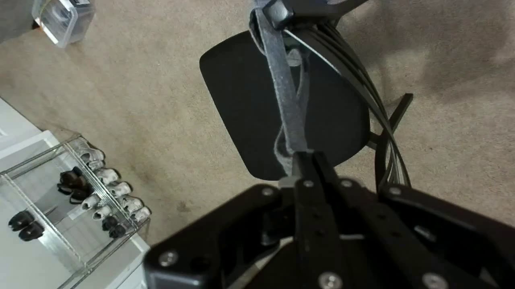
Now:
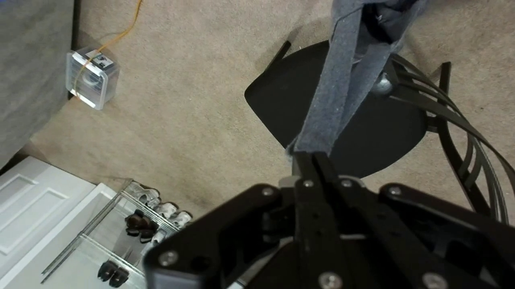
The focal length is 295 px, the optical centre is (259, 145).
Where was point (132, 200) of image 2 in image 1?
[74, 155]
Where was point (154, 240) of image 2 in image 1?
[85, 203]
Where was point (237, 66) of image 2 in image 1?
[213, 42]
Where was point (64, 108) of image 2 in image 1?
[26, 37]
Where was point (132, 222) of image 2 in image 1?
[67, 178]
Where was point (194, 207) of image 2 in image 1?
[137, 180]
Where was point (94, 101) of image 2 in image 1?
[58, 37]
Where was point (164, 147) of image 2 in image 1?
[121, 108]
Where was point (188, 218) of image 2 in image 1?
[127, 190]
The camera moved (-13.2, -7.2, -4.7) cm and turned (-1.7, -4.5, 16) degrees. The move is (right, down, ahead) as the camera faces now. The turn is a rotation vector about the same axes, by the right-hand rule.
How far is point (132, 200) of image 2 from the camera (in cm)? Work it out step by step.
In image 1: (74, 155)
Lens distortion: small
Without the rotation = (74, 155) rotated by (1.7, 4.5, -16) degrees = (113, 191)
Disparity in x = 113 − 132 = -19 px
Pixels from centre = 113 − 259 = -146 px
Depth = (focal length × move right − pixels from centre × move ahead) / disparity = (295 × (-13.2) − (-146) × (-4.7)) / (-19) = (-3894 − 686.2) / (-19) = -4580.2 / (-19) = 241.1 cm
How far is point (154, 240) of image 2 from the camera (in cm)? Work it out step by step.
In image 1: (85, 203)
Lens distortion: small
Without the rotation = (85, 203) rotated by (1.7, 4.5, -16) degrees = (136, 232)
Disparity in x = 136 − 154 = -18 px
Pixels from centre = 136 − 259 = -123 px
Depth = (focal length × move right − pixels from centre × move ahead) / disparity = (295 × (-13.2) − (-123) × (-4.7)) / (-18) = (-3894 − 578.1) / (-18) = -4472.1 / (-18) = 248.5 cm
